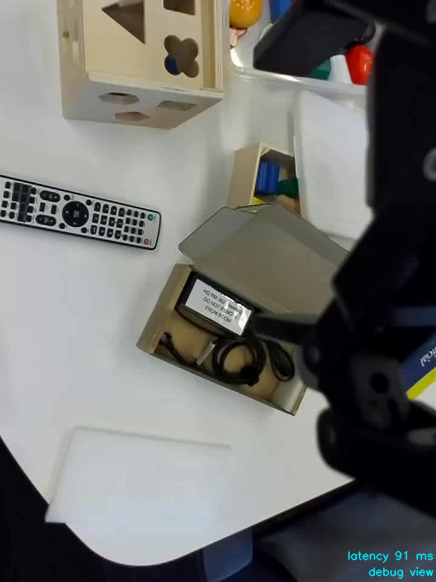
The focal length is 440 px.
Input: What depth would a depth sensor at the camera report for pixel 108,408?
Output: 58.2 centimeters
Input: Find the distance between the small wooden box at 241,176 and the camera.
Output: 60.3 centimeters
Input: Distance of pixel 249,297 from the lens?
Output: 60.9 centimeters
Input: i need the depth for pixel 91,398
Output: 57.1 centimeters
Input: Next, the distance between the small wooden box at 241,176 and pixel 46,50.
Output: 27.6 centimeters
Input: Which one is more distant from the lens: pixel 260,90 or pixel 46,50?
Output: Pixel 260,90
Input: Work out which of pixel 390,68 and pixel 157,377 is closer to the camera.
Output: Pixel 390,68
